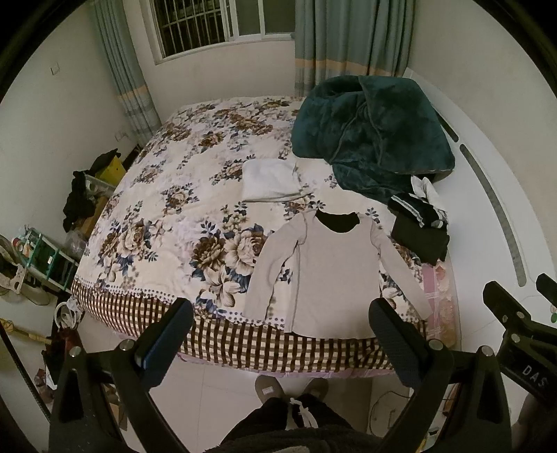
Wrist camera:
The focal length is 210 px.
**Question:** Distance from camera: which is greater, the light grey long-sleeved shirt at pixel 334,275 or the floral bed cover at pixel 180,216?
**Answer:** The floral bed cover.

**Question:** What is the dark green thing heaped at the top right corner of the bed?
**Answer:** It is a bunched-up, soft-looking blanket.

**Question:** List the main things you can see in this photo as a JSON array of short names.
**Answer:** ["bed", "floral bed cover", "light grey long-sleeved shirt", "folded white cloth", "dark green blanket", "dark folded clothes", "curtains", "window", "person's feet in shoes", "black gripper arms"]

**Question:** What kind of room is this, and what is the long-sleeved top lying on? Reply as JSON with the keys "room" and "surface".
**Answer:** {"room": "bedroom", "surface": "bed with a floral cover"}

